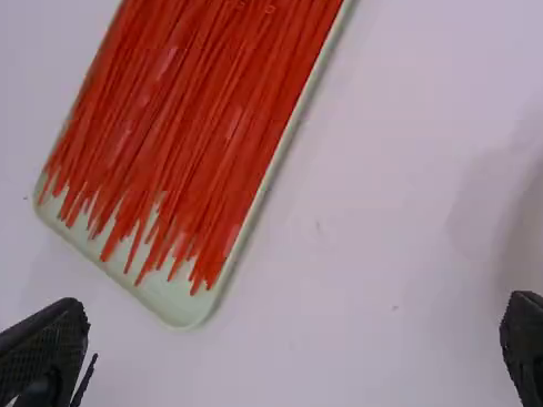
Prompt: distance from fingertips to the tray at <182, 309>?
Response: Approximately 28.2 centimetres

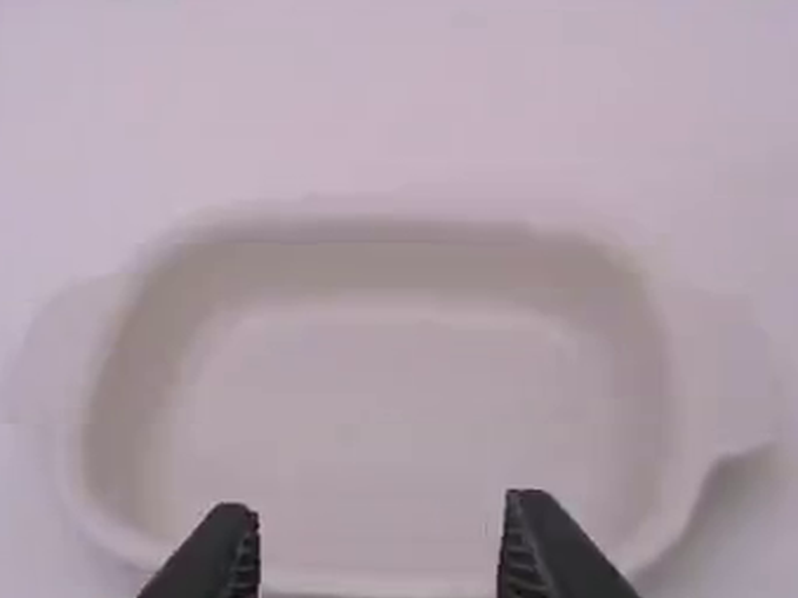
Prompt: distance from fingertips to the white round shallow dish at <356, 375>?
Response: Approximately 24.0 centimetres

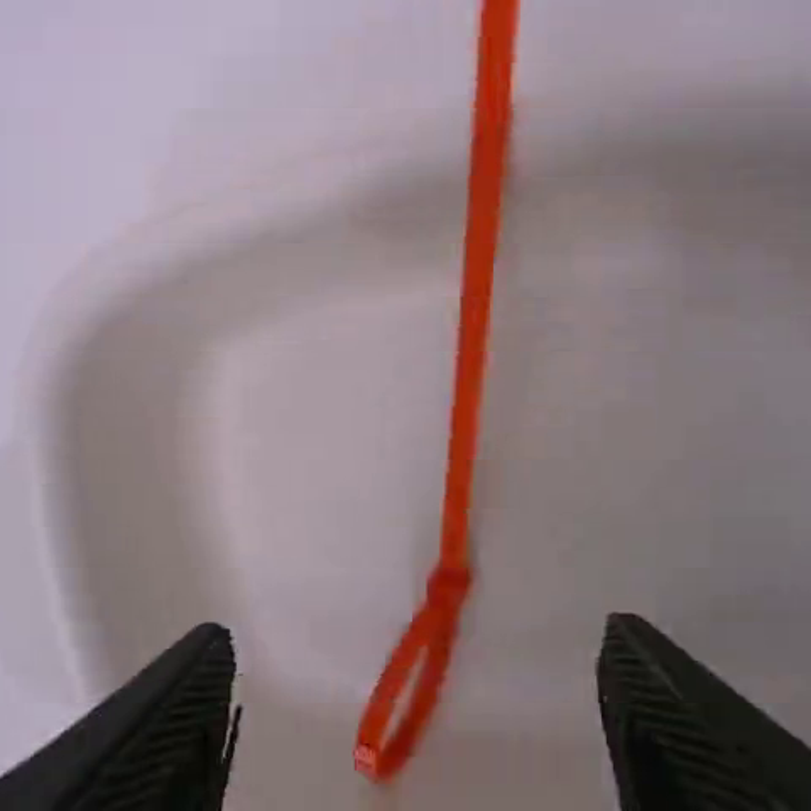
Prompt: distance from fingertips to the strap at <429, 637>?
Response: Approximately 7.5 centimetres

